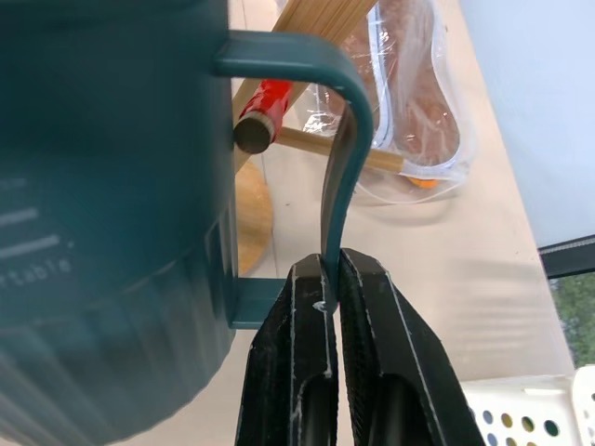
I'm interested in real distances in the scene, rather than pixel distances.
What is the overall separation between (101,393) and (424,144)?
12.02 inches

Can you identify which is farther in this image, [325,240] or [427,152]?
[427,152]

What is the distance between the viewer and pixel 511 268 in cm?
40.3

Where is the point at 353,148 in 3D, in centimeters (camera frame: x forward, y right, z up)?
(7.2, 1.2, 1.5)

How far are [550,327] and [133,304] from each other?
463 mm

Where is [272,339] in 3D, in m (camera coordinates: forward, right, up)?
(0.066, -0.004, -0.021)

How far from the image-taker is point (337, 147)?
0.08m

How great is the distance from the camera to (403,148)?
0.31 meters

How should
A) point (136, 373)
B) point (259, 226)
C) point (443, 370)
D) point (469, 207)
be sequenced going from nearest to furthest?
point (443, 370) < point (136, 373) < point (259, 226) < point (469, 207)

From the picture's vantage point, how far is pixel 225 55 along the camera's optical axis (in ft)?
0.20

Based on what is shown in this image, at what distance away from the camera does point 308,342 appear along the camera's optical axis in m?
0.06

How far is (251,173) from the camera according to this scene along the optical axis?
300mm

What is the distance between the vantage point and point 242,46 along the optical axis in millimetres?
64

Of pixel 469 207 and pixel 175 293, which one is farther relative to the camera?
pixel 469 207

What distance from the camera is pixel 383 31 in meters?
0.31

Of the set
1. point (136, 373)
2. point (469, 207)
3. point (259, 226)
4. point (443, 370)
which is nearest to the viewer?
point (443, 370)

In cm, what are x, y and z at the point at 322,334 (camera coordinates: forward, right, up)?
(6.4, 0.5, -2.0)

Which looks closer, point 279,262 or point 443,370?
point 443,370

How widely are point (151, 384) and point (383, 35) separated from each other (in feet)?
1.02

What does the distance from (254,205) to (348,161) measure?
218 mm

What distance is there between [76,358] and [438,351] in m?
0.07

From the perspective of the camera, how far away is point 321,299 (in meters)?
0.07

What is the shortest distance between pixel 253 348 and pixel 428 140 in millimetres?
302
